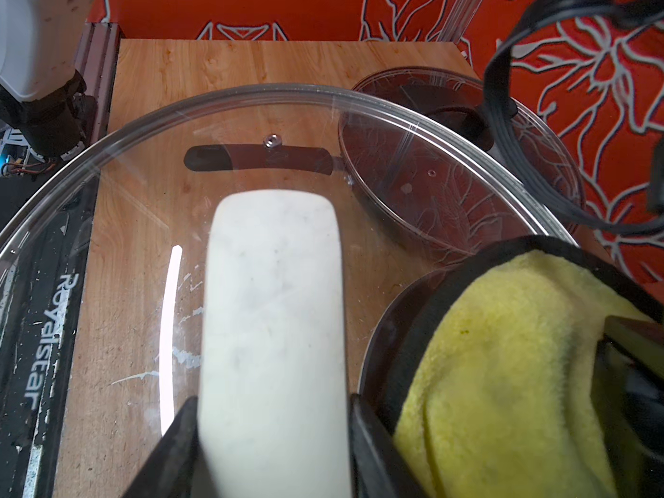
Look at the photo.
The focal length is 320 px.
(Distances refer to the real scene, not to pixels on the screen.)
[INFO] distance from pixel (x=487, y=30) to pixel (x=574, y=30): 7.2 in.
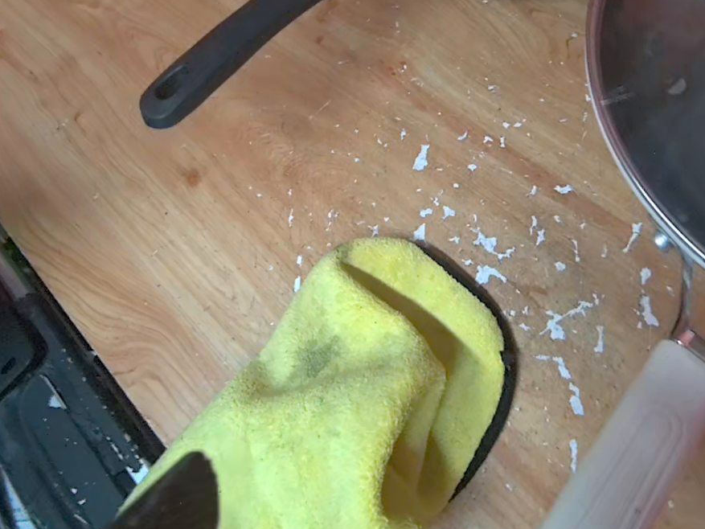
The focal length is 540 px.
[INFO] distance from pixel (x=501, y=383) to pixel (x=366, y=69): 9.8 in.
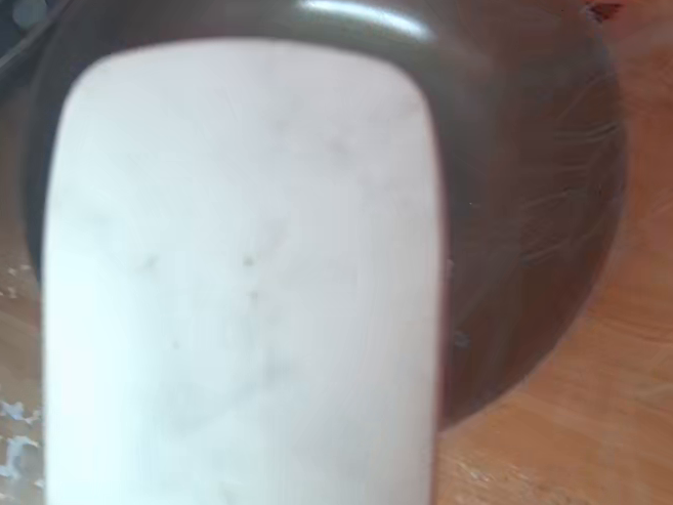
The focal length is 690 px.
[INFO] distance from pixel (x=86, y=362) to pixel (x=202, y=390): 0.5 in.
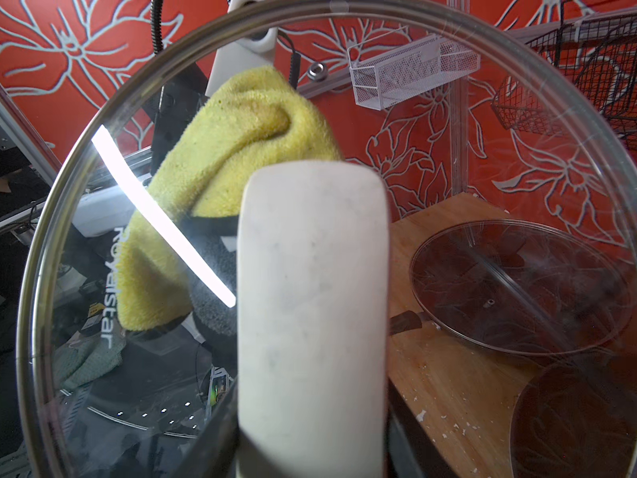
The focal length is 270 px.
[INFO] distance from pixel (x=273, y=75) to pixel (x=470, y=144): 33.7 in.
